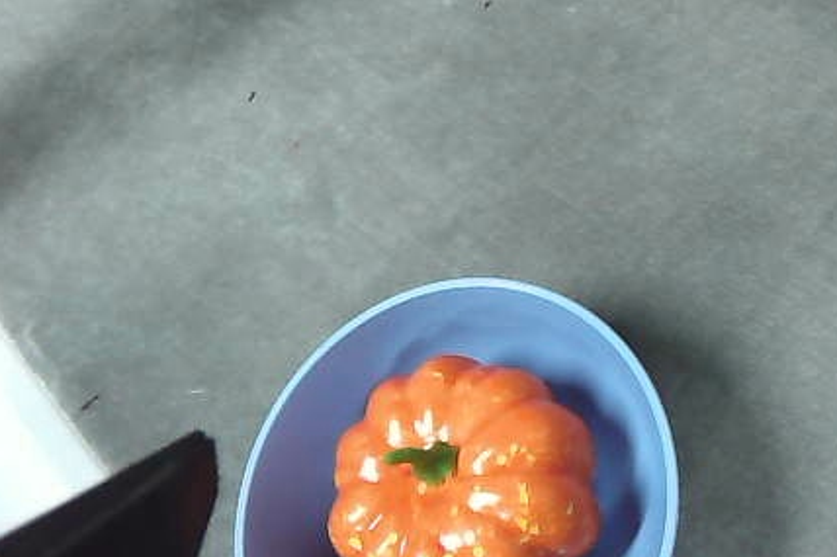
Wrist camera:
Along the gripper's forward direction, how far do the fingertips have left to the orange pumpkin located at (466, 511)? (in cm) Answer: 10 centimetres
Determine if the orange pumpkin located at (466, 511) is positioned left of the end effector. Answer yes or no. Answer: Yes
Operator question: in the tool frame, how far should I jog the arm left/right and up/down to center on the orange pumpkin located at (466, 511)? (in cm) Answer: Left by 2 centimetres; down by 9 centimetres
